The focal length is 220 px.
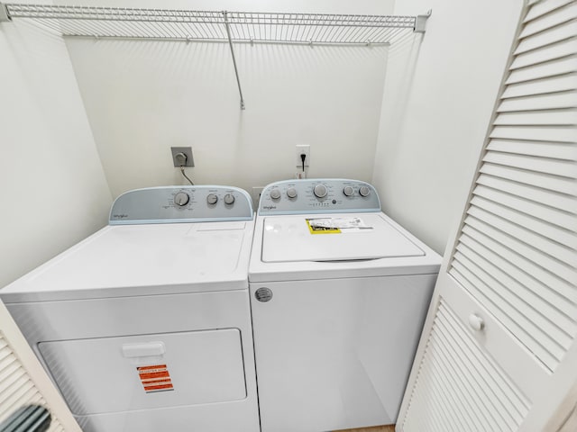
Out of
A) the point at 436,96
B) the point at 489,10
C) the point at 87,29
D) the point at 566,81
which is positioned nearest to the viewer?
the point at 566,81

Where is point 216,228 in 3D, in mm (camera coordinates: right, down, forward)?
(-374, 63, 1144)

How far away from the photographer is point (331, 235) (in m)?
1.02

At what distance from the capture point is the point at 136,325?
76 centimetres

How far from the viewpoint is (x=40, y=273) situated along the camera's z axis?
2.53 ft

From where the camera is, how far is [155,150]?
134 cm

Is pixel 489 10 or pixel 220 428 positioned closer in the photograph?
pixel 489 10

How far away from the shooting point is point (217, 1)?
1121 mm

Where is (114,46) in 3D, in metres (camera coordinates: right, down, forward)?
(-0.92, -0.90, 1.16)

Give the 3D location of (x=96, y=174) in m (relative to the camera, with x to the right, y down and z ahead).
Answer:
(-1.14, -0.25, 1.31)

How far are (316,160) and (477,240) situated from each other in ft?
3.26

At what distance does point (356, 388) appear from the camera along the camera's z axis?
103cm

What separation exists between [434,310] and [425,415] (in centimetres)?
46

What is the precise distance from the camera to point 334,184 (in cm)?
133

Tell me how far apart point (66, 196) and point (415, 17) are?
1859mm

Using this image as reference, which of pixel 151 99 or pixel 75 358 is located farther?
pixel 151 99

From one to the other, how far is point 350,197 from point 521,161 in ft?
2.70

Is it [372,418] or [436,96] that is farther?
[372,418]

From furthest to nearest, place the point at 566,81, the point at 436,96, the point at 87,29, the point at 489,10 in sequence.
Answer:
the point at 87,29 > the point at 436,96 > the point at 489,10 > the point at 566,81

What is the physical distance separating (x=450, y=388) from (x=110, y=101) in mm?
2045

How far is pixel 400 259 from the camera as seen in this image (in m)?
0.83

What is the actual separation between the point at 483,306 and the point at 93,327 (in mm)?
1234

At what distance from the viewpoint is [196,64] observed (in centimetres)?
122
